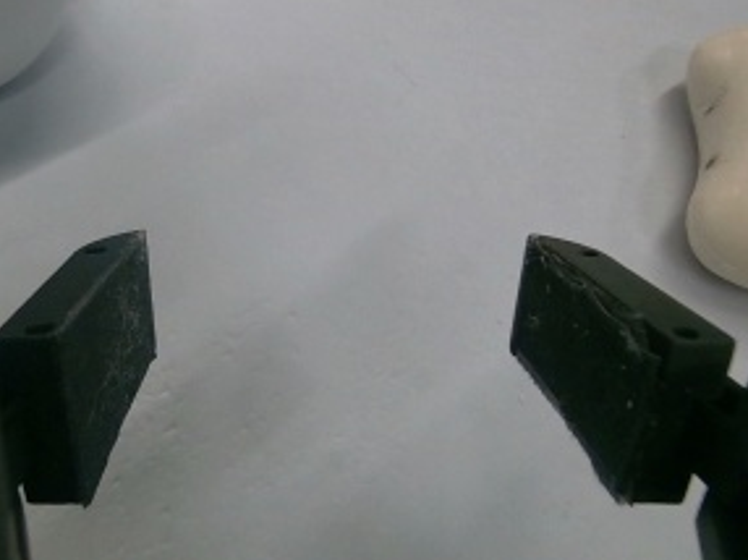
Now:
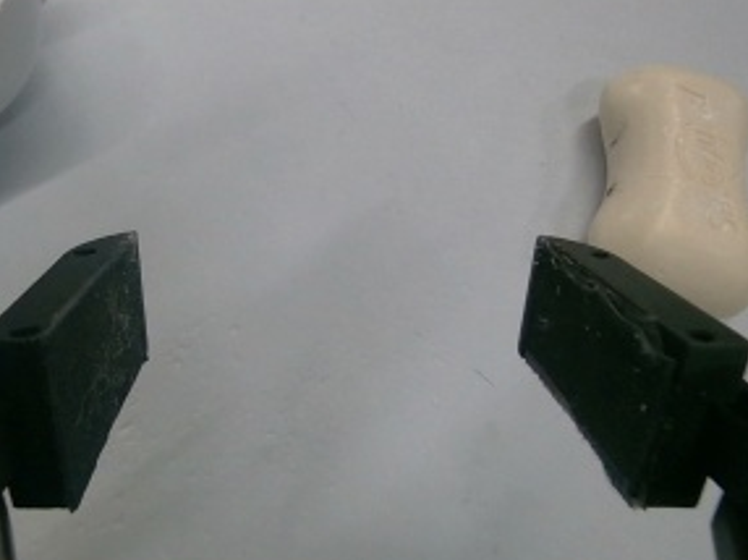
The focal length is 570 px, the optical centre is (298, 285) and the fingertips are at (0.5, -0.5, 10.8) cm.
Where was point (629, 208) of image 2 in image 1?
[739, 179]
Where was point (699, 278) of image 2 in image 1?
out of view
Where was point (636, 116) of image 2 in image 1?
[740, 78]
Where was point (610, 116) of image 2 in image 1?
[705, 80]
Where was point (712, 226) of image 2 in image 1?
out of view
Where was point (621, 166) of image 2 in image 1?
[722, 135]
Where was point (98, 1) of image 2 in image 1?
out of view
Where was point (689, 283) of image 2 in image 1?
out of view
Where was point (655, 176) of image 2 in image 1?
out of view
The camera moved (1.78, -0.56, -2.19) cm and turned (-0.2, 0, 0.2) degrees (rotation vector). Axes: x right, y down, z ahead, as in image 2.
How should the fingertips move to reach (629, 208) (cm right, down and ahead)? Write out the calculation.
Match in image 1: (739, 179)
Lens distortion: small
With the camera's turn undone = (739, 179) rotated by (0.2, 0, -0.2) degrees = (739, 175)
Parallax in x = 739 − 629 = 110 px
Pixels from centre = 739 − 298 = 441 px
Depth = (focal length × move right − pixels from centre × move ahead) / parallax = (570 × 1.78 − 441 × (-2.19)) / 110 = (1014.6 − (-965.79)) / 110 = 1980.39 / 110 = 18.0 cm
Right of the camera = (x − centre x) × depth / focal length = (629 − 298) × 18.0 / 570 = 10.5 cm
Down from the camera = (y − centre y) × depth / focal length = (208 − 285) × 18.0 / 570 = -2.4 cm
Offset = (right, down, depth) − fingertips = (10.5, -2.4, 18.0) − (0.5, -0.5, 10.8) = (10.0, -1.9, 7.2) cm
Between the fingers? no
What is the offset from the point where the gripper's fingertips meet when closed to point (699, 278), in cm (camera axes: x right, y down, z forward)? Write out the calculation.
Match in image 1: out of view, so can't triangulate
Depth by eye ≈ 16.5 cm
Right of the camera = (x − centre x) × depth / focal length = (699 − 298) × 16.5 / 570 = 11.6 cm
Down from the camera = (y − centre y) × depth / focal length = (278 − 285) × 16.5 / 570 = -0.2 cm
Offset = (right, down, depth) − fingertips = (11.6, -0.2, 16.5) − (0.5, -0.5, 10.8) = (11.1, 0.3, 5.7) cm
Between the fingers? no
